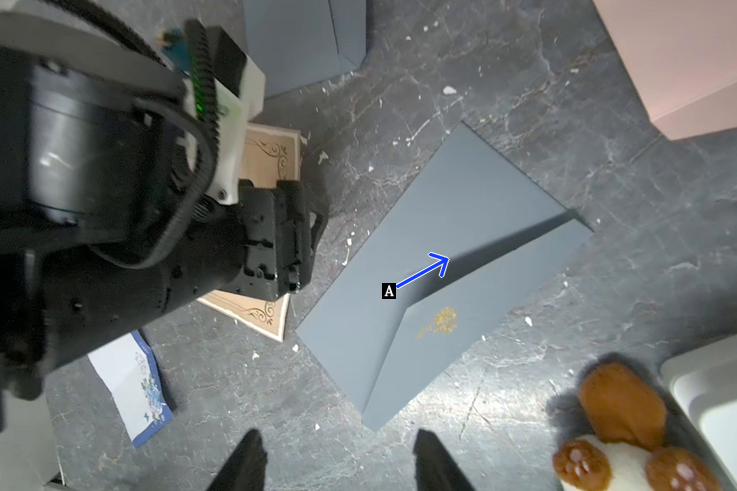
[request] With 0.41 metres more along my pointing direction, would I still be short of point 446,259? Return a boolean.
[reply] False
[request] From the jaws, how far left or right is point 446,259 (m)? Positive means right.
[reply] 0.075
